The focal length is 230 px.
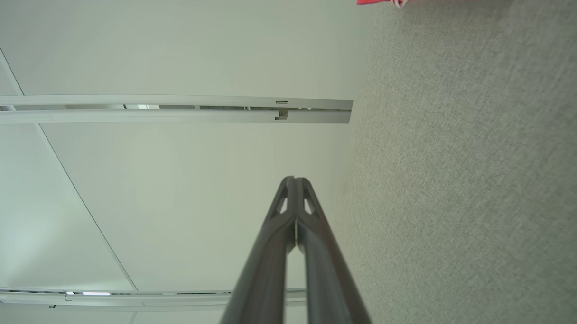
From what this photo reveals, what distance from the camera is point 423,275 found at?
0.676ft

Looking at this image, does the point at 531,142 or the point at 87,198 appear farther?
the point at 87,198

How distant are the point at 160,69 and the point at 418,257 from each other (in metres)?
0.507

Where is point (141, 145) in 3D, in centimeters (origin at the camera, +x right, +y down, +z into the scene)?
(-32.4, -3.6, 51.5)

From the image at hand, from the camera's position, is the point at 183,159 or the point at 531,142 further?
the point at 183,159

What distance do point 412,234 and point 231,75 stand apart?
406mm

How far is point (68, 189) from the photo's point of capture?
22.03 inches

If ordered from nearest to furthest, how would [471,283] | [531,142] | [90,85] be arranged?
1. [531,142]
2. [471,283]
3. [90,85]

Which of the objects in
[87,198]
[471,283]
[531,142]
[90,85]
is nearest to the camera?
[531,142]

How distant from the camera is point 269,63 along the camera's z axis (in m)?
0.452

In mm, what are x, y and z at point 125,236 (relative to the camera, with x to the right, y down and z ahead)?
(-449, 205, 635)

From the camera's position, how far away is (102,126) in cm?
49.0

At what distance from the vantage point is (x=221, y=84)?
46.5cm

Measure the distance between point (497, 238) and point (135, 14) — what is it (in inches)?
22.14

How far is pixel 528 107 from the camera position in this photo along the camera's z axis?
0.119 meters

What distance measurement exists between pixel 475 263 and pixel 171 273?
792mm

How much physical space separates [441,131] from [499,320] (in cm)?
13.1

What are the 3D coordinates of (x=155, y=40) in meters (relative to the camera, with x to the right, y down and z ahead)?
(-0.241, -0.221, 0.422)

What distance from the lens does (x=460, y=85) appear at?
16.6cm

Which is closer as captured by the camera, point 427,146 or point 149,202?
point 427,146

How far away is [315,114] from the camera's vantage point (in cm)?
50.4

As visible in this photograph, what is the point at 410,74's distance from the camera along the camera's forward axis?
0.226 metres

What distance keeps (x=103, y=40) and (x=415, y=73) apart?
516mm
